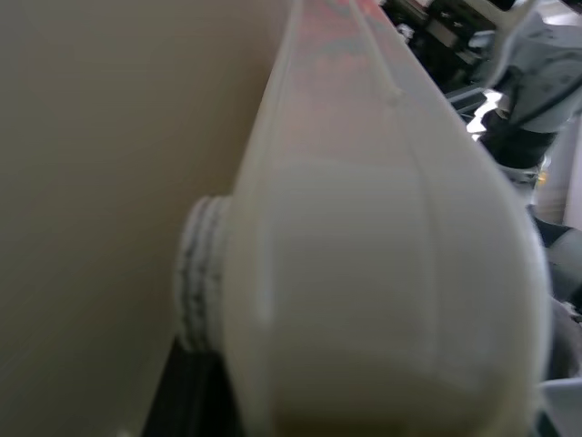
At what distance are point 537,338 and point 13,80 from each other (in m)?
0.116

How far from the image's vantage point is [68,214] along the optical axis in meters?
0.076

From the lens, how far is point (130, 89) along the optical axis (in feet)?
0.286

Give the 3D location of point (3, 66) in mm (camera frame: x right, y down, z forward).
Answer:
(-57, -31, 70)

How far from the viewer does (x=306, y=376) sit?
71 millimetres

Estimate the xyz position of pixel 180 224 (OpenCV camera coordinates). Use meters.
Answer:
(-0.027, 0.001, 0.089)

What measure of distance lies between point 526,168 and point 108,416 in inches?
14.92

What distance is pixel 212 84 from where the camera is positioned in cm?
10.6

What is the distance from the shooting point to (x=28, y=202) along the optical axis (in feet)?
0.223

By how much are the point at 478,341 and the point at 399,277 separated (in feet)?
0.064

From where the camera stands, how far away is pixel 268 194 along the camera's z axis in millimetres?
79

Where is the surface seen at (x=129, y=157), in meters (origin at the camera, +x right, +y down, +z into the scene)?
(-0.039, -0.015, 0.087)

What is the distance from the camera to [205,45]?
0.104 metres

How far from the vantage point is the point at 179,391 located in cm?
7.3

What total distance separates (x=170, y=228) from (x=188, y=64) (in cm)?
4.7

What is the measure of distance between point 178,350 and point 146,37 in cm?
7.8

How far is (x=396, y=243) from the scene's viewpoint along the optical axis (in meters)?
0.072
